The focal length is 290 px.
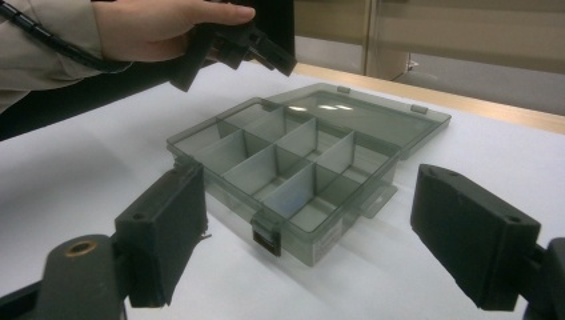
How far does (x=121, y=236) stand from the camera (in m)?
0.063

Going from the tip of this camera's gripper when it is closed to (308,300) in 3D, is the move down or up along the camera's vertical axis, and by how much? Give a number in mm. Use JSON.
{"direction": "down", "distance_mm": 89}

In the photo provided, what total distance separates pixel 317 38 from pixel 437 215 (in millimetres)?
1993

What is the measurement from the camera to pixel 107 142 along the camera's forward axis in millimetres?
389

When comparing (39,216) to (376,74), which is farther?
(376,74)

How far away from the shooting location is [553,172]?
0.898 ft

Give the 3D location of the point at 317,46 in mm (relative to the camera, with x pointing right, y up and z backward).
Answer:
(343, 1095, -2787)

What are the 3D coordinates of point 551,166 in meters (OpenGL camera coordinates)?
(0.262, -0.006, -0.281)

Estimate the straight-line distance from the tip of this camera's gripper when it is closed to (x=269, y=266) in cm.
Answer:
13.1

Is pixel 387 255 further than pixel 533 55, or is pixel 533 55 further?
pixel 533 55

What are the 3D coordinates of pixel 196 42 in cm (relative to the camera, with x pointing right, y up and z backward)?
(-10.0, 13.8, -33.8)

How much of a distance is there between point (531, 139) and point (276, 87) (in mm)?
350

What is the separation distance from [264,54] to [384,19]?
148.1 cm

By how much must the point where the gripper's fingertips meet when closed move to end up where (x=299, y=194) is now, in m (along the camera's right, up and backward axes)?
(0.006, -0.023, -0.138)

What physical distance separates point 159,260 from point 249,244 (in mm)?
177

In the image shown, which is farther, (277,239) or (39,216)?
(39,216)

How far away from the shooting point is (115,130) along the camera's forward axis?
0.415 meters

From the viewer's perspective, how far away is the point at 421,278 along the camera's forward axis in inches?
7.96

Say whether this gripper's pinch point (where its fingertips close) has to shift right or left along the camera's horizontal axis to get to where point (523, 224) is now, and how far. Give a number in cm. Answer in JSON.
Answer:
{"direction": "right", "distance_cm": 4.4}

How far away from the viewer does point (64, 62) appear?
0.915ft

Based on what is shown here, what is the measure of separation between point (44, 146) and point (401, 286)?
46.2 centimetres

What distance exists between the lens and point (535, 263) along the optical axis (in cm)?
6.3

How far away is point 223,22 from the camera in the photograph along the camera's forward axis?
1.031 ft

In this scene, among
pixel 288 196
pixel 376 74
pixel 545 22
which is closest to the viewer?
pixel 288 196

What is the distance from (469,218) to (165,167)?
317 mm

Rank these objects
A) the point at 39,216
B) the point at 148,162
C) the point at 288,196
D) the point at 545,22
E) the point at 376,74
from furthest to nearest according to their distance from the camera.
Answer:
1. the point at 376,74
2. the point at 545,22
3. the point at 148,162
4. the point at 39,216
5. the point at 288,196

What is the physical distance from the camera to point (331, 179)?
0.245 m
